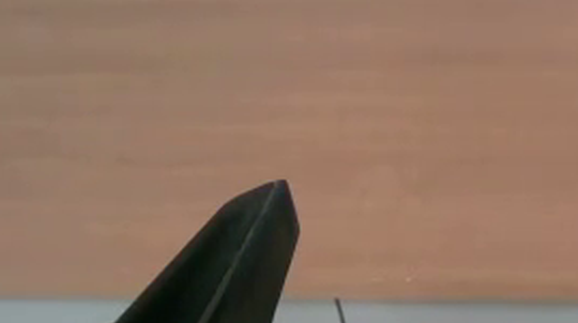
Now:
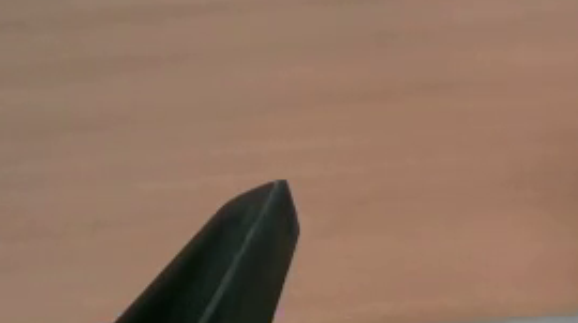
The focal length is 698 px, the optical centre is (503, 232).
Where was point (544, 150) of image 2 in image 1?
out of view
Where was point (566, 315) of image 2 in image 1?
out of view
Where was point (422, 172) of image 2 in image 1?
[514, 140]
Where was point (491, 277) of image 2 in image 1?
[576, 255]
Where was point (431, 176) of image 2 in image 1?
[523, 145]
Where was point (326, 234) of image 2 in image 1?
[408, 193]
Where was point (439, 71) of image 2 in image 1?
[541, 40]
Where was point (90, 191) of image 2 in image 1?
[182, 128]
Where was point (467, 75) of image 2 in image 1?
[570, 47]
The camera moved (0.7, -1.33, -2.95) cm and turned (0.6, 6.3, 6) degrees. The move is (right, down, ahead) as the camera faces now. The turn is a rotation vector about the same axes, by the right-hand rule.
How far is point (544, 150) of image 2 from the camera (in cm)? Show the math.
Match in image 1: out of view, so can't triangulate
Depth by eye ~ 55.6 cm
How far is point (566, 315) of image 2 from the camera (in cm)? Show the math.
Match in image 1: out of view, so can't triangulate
Depth by eye ~ 44.4 cm
